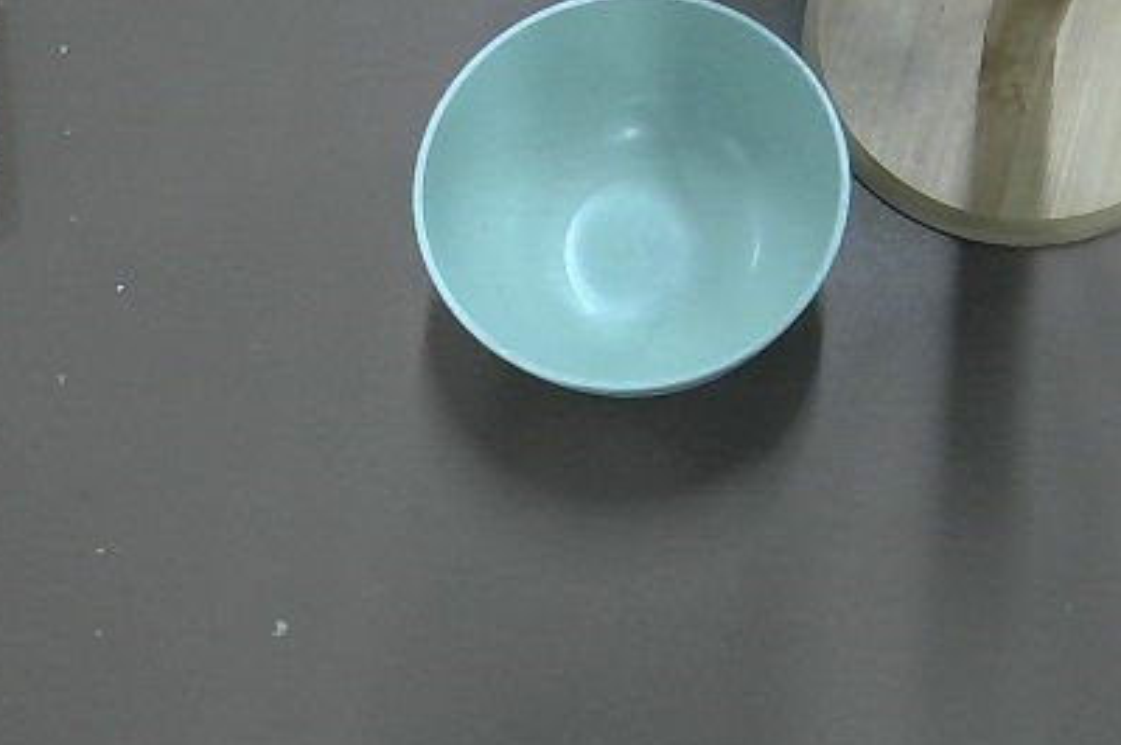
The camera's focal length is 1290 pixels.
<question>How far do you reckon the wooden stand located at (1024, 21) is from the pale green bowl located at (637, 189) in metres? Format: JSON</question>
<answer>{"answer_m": 0.138}</answer>
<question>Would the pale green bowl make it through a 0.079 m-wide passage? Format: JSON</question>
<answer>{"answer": false}</answer>
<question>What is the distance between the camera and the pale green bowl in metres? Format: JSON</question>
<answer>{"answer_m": 0.442}</answer>
